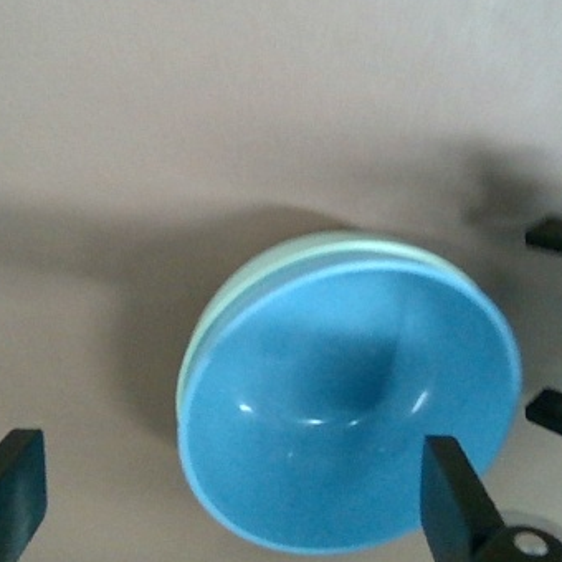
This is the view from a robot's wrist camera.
how much to move the arm left or right and up or down so it lines up with the green bowl seen at (252, 271)
[millimeters] right: 1, up: 37
Is the blue bowl seen at (349, 405) located on the left relative to the gripper in this image? Nope
how much further does the gripper need to advance to be level with the blue bowl seen at (349, 405)
[millimeters] 138
remaining fingertip advance to the green bowl seen at (252, 271), in millimeters? 92
